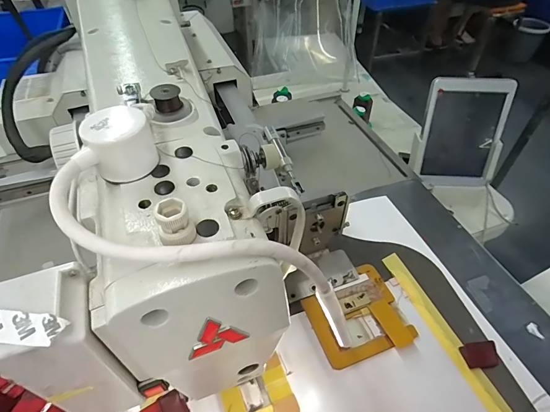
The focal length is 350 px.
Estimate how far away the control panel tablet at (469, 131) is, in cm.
67.2
